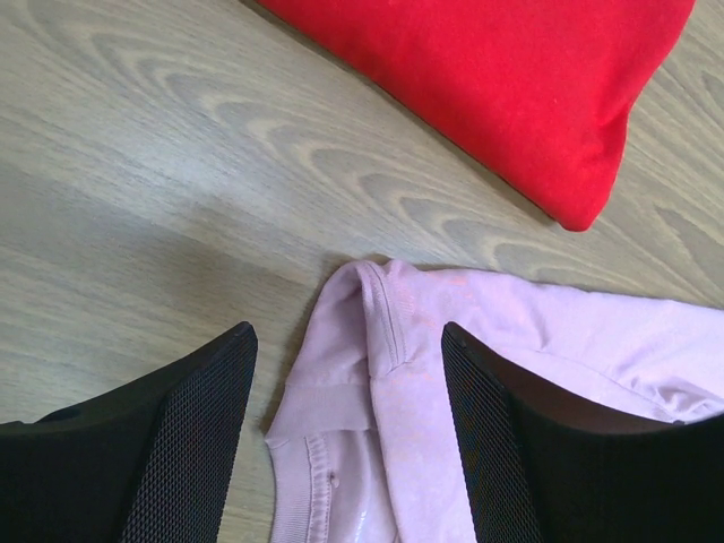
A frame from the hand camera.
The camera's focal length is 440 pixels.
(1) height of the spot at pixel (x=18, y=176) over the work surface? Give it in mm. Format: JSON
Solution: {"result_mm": 0}
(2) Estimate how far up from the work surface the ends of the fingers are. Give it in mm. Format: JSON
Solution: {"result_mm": 67}
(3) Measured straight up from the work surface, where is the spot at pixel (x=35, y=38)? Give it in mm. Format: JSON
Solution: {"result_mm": 0}
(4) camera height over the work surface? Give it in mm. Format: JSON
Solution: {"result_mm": 206}
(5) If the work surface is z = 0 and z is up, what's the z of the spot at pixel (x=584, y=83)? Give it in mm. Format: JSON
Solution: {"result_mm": 25}
